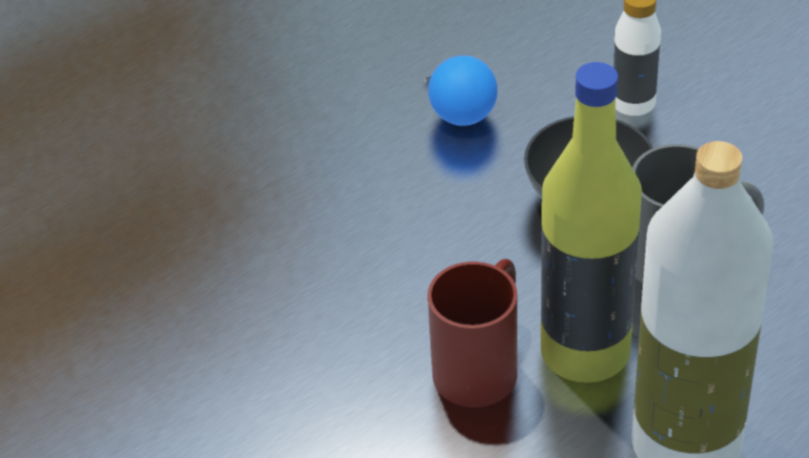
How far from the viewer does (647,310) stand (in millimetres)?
1213

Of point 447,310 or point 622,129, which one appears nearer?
point 447,310

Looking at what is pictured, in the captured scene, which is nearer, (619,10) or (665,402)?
(665,402)

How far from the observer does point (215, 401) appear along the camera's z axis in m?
1.394

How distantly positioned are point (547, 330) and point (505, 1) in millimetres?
497

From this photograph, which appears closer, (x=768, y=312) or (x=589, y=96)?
(x=589, y=96)

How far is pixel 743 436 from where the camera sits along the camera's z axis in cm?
131.5

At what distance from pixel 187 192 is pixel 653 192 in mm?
435

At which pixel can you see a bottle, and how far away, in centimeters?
[701, 314], 117.0 centimeters

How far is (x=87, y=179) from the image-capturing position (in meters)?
1.591

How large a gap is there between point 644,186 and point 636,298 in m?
0.098

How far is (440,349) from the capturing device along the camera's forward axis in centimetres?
134.3

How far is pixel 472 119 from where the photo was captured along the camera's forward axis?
5.215 ft

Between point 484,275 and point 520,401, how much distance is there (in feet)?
0.362

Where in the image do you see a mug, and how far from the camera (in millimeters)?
(479, 349), 1324 millimeters

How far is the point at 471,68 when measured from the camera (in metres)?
1.577

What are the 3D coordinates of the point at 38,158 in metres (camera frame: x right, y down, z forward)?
(-0.354, -0.068, 1.616)

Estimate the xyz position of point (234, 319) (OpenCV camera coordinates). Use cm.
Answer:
(-14.9, 7.9, 145.7)

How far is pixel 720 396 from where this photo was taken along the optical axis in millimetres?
1236
